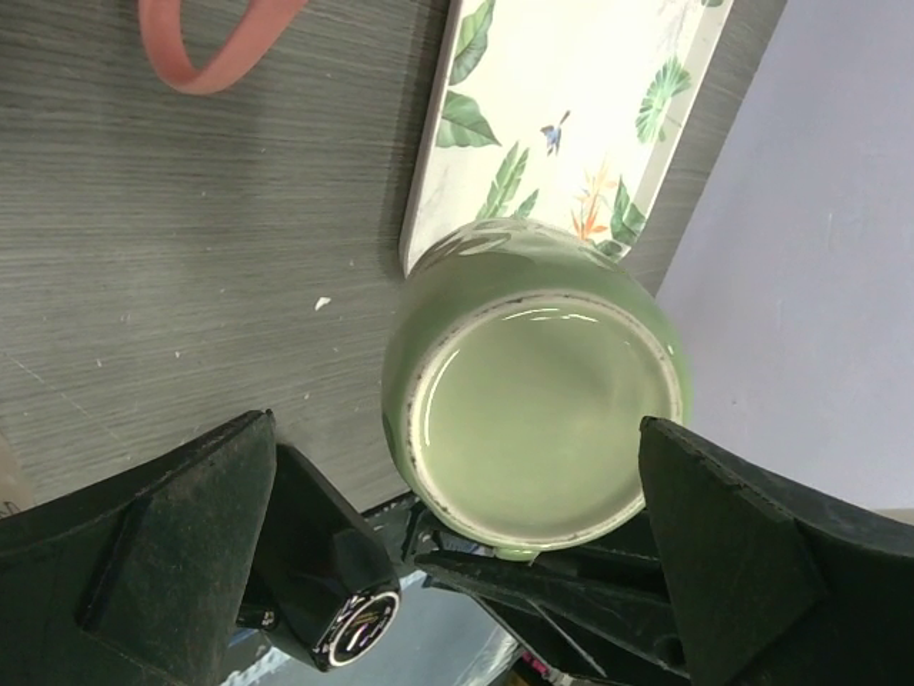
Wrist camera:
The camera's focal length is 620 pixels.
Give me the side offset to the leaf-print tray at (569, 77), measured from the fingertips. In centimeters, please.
right by 7.0
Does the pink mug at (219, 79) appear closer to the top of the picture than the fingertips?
yes
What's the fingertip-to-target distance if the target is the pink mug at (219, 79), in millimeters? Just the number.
130
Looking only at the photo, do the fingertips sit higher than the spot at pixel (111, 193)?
no
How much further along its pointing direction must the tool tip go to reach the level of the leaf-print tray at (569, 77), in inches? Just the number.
12.2
